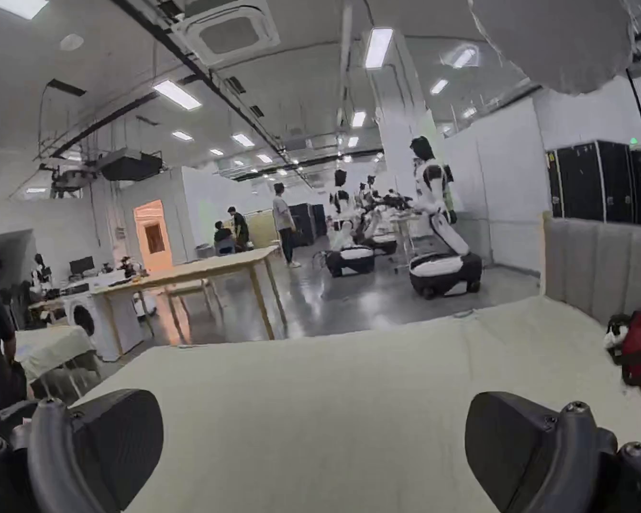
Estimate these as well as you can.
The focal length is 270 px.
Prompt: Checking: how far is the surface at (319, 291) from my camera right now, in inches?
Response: 142.6 inches

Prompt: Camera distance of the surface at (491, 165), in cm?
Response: 261.8 centimetres

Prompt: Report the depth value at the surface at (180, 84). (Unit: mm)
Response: 3352 millimetres

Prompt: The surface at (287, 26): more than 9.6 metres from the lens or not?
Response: No

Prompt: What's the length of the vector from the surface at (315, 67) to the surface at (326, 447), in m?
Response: 7.524 metres

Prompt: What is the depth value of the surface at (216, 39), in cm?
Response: 234.3 centimetres

